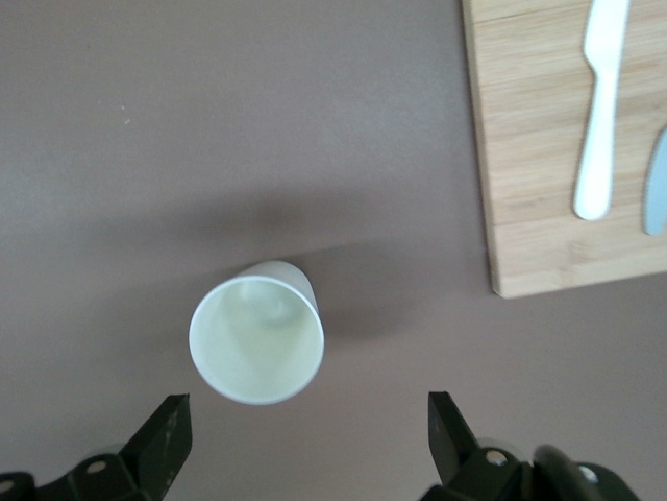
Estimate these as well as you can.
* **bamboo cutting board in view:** YES
